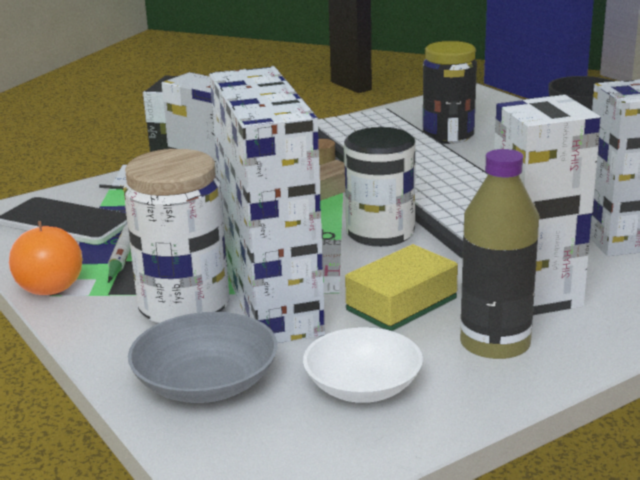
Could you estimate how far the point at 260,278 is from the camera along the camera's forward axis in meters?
0.88

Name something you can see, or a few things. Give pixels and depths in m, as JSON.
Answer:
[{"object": "marker", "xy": [119, 254], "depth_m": 1.053}, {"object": "bowl", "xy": [362, 363], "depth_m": 0.874}]

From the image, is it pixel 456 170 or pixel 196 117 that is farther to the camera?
pixel 456 170

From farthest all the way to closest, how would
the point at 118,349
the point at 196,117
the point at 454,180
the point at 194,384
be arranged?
the point at 454,180, the point at 196,117, the point at 118,349, the point at 194,384

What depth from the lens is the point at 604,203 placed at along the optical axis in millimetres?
1040

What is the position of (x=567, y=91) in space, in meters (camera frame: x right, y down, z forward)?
(0.304, -0.182, 1.266)

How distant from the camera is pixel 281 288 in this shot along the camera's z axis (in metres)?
0.89

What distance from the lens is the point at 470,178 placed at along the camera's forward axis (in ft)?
3.94

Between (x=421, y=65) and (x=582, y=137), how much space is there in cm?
356.7

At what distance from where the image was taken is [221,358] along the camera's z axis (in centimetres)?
89.0

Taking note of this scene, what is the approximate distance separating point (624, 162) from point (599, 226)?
0.08 meters

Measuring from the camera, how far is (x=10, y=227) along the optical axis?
1.16m

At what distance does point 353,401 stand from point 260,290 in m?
0.14

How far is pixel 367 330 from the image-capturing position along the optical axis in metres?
0.88

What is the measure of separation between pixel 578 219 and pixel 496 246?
118 mm

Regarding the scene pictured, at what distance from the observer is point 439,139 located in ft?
4.43

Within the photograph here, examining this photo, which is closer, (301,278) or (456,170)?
(301,278)

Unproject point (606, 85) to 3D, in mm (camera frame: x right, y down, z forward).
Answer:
(285, -154, 1025)
